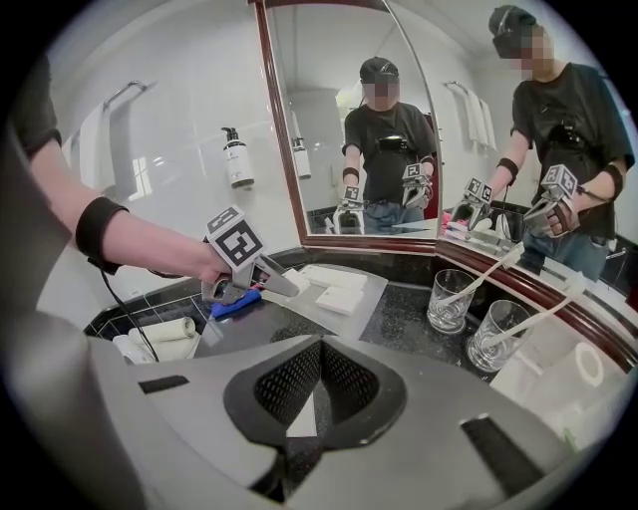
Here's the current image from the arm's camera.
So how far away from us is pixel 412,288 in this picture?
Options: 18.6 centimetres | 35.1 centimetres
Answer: 35.1 centimetres
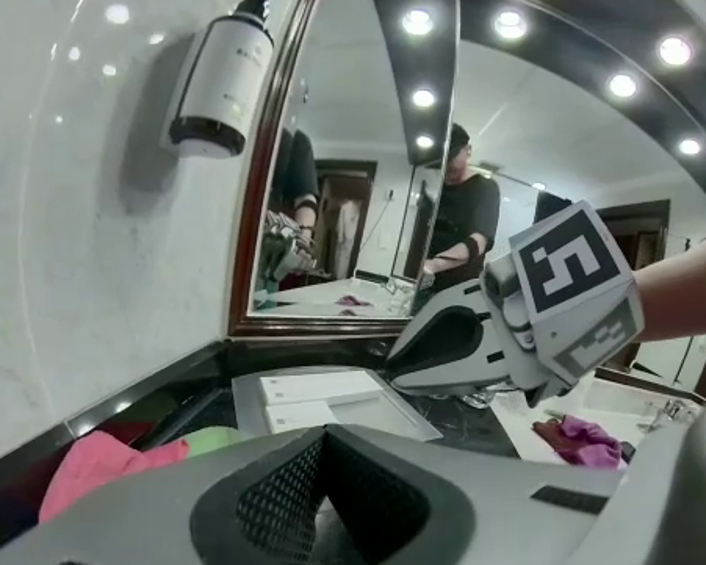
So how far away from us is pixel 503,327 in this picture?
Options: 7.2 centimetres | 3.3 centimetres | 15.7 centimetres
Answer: 15.7 centimetres
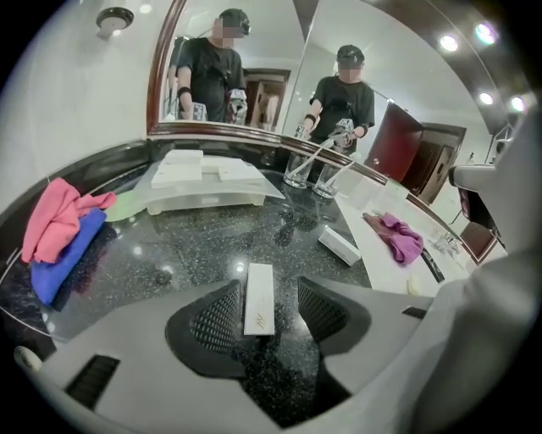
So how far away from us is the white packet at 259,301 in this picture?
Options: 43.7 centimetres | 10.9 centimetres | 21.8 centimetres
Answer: 10.9 centimetres
